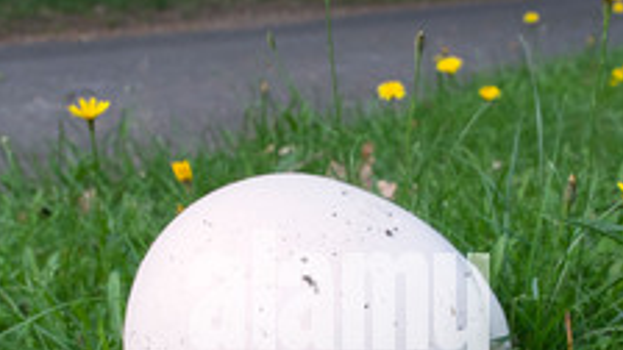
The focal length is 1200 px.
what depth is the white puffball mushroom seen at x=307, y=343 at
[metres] The white puffball mushroom seen at x=307, y=343 sits about 0.737 m away.
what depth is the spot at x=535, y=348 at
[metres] The spot at x=535, y=348 sits about 0.901 m away.
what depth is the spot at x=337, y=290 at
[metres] The spot at x=337, y=290 sits about 0.743 m away.
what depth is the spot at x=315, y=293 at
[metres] The spot at x=315, y=293 sits about 0.743 m away.
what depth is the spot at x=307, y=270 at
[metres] The spot at x=307, y=270 sits about 0.749 m away.
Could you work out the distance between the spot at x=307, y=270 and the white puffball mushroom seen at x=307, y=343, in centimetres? Approximately 4.6 cm.
